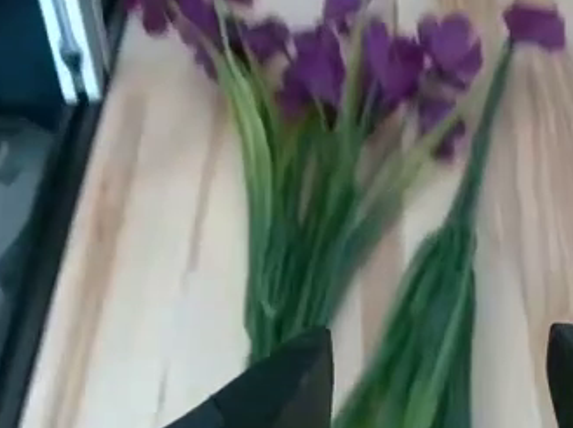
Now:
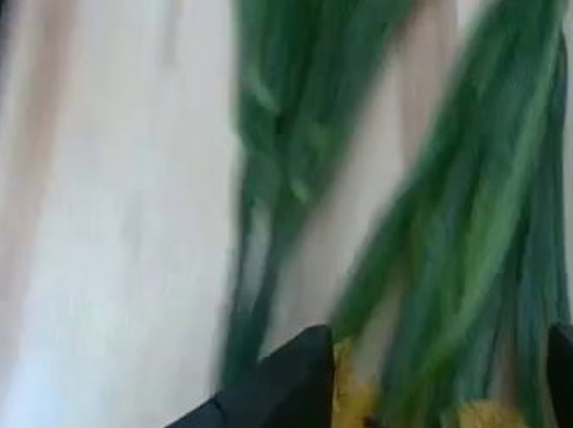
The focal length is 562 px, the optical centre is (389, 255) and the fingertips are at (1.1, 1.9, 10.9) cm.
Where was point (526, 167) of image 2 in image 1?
[446, 370]
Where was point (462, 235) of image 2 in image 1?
[401, 422]
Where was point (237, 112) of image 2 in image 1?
[245, 313]
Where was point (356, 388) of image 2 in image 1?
out of view
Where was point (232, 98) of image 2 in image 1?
[242, 302]
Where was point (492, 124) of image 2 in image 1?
[424, 334]
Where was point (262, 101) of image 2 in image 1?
[264, 308]
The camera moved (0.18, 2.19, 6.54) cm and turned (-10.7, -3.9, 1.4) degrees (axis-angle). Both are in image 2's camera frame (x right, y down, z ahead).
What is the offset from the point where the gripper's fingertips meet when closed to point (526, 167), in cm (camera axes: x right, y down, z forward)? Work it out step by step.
In image 1: (446, 370)
Lens distortion: small
Corrected for the turn = (446, 370) rotated by (10.7, 3.9, -1.4) degrees = (485, 262)
Shift in y = 262 - 167 = 95 px
Pixels from centre = 262 - 255 = 7 px
Depth = (focal length * move down - pixels from centre * move ahead) / shift = (562 * 2.19 - 7 * 6.54) / 95 = (1230.78 - 45.78) / 95 = 1185 / 95 = 12.5 cm
Right of the camera = (x - centre x) * depth / focal length = (526 - 389) * 12.5 / 562 = 3.0 cm
Down from the camera = (y - centre y) * depth / focal length = (167 - 255) * 12.5 / 562 = -2.0 cm
From the fingertips = (right, down, depth) - fingertips = (3.0, -2.0, 12.5) - (1.1, 1.9, 10.9) = (1.9, -3.9, 1.6) cm
Would closing now pinch that exact spot? no
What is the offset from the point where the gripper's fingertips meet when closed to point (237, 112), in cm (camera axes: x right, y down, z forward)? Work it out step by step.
In image 1: (245, 313)
Lens distortion: small
Corrected for the turn = (245, 313) rotated by (10.7, 3.9, -1.4) degrees = (286, 211)
Shift in y = 211 - 112 = 99 px
Pixels from centre = 211 - 255 = -44 px
Depth = (focal length * move down - pixels from centre * move ahead) / shift = (562 * 2.19 - (-44) * 6.54) / 99 = (1230.78 - (-287.76)) / 99 = 1518.54 / 99 = 15.3 cm
Right of the camera = (x - centre x) * depth / focal length = (237 - 389) * 15.3 / 562 = -4.1 cm
Down from the camera = (y - centre y) * depth / focal length = (112 - 255) * 15.3 / 562 = -3.9 cm
From the fingertips = (right, down, depth) - fingertips = (-4.1, -3.9, 15.3) - (1.1, 1.9, 10.9) = (-5.2, -5.8, 4.4) cm
Would closing now pinch that exact spot? no
